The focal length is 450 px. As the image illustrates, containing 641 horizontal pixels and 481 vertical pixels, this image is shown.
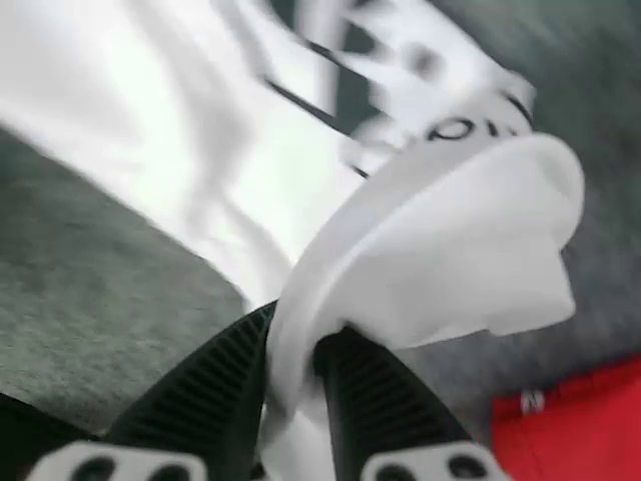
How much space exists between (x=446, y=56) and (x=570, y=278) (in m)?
0.115

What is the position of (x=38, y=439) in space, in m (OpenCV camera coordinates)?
(-0.166, 0.113, 0.257)

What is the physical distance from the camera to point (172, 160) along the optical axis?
0.612 ft

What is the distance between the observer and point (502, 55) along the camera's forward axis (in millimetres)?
164

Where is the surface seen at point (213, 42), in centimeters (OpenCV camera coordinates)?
(-4.2, -7.2, 16.5)

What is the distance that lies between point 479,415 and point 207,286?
0.162 m

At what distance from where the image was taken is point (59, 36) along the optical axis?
16.6 cm

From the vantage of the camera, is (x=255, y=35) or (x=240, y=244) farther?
(x=240, y=244)

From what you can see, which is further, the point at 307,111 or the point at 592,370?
the point at 592,370

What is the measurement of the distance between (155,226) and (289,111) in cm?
8.0

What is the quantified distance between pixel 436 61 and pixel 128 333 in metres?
0.192

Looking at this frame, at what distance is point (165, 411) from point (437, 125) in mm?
138

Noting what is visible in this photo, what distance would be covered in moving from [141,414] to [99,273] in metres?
0.148

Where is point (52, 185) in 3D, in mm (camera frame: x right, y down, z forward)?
(-119, -24, 194)

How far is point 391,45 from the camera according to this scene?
0.535ft

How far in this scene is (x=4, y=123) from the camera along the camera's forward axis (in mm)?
183

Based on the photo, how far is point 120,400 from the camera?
25.4 centimetres

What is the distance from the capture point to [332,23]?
6.30 inches

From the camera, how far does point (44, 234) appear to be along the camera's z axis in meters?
0.205

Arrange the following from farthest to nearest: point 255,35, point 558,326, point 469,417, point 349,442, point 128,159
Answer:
1. point 469,417
2. point 558,326
3. point 128,159
4. point 255,35
5. point 349,442

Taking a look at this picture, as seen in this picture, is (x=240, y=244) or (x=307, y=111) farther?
(x=240, y=244)

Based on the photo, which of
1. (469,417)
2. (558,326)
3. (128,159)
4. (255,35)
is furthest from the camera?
(469,417)

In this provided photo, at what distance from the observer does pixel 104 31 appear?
0.541 ft
